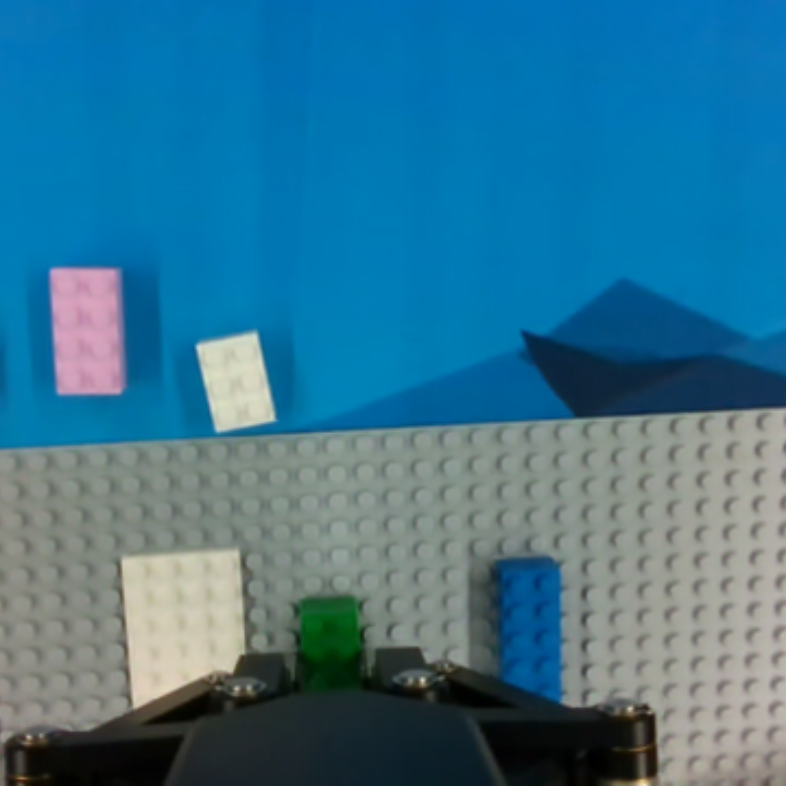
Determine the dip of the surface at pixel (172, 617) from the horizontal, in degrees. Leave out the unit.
2
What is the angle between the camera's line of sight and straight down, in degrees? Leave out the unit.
13
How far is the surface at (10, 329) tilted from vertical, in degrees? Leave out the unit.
90
